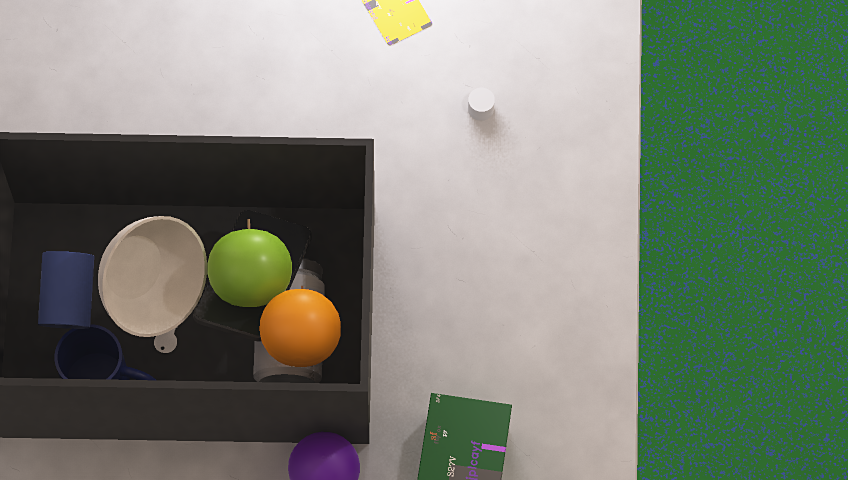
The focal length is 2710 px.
<question>Depth ordering question: point x=754, y=306 in front of the ball near x=324, y=458 relative to the camera?</question>
<answer>No</answer>
<question>For my depth test, please say which of point x=784, y=446 and the bowl near x=152, y=275 is the farther object. Answer in a sentence.</question>
<answer>Looking at point x=784, y=446 and the bowl near x=152, y=275, the one further back is point x=784, y=446.</answer>
<question>Point x=213, y=232 — depth in metres? Answer in a sentence.</question>
<answer>Along the camera's viewing axis, point x=213, y=232 is 2.80 m out.</answer>
<question>Kindly provide the distance between the bowl near x=152, y=275 and the key near x=166, y=342. Use metres. Answer in a sentence.</question>
<answer>The segment joining the bowl near x=152, y=275 and the key near x=166, y=342 has a length of 0.12 m.</answer>
<question>Can you tell if the cylinder near x=66, y=290 is more than 1.5 m away from the camera?</question>
<answer>Yes</answer>
